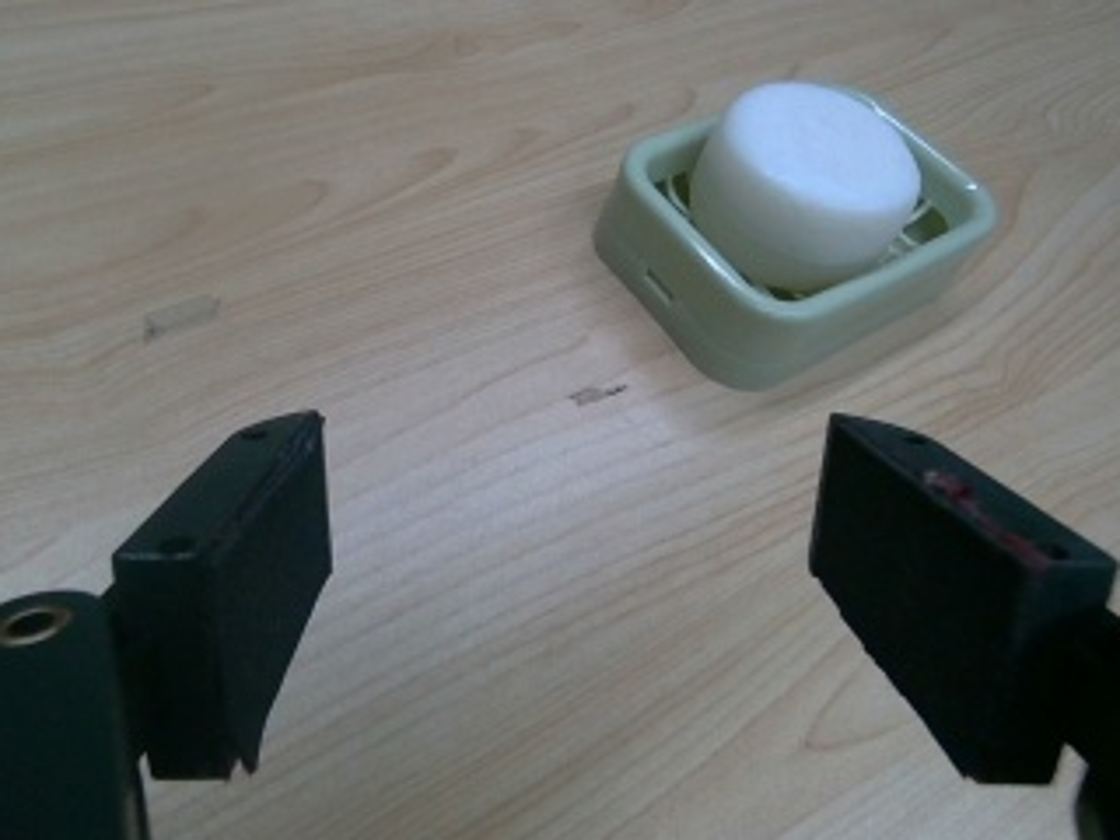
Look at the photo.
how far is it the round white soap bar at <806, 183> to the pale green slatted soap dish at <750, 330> 4.5 cm.
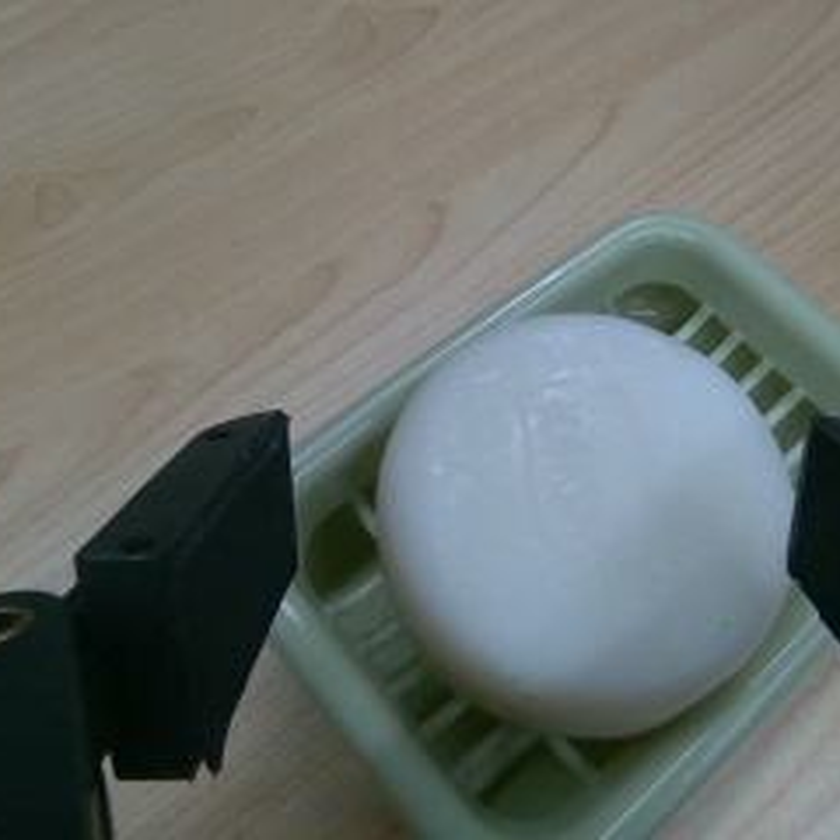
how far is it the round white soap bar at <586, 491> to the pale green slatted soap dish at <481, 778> 5.0 cm.
